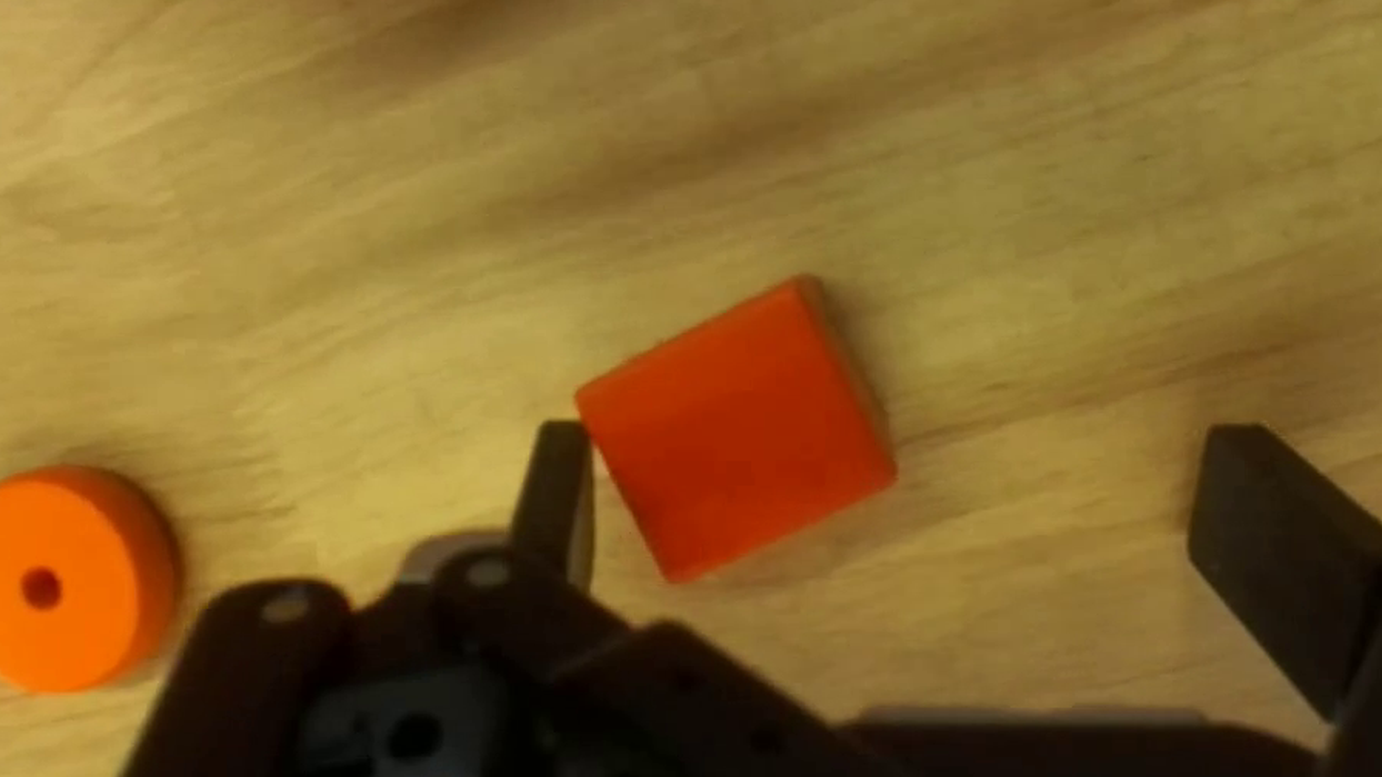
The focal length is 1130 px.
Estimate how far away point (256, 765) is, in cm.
8.7
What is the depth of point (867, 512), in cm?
17.1
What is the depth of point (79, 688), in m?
0.18
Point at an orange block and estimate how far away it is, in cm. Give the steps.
Location: (734, 423)
Opposite edges: (619, 490), (856, 374)
Apparent size = sqrt((856 - 619)^2 + (490 - 374)^2) = 264 px
Physical size: about 3.6 cm
Distance = focal length * physical size / apparent size = 1130 * 3.6 / 264 = 15.4 cm
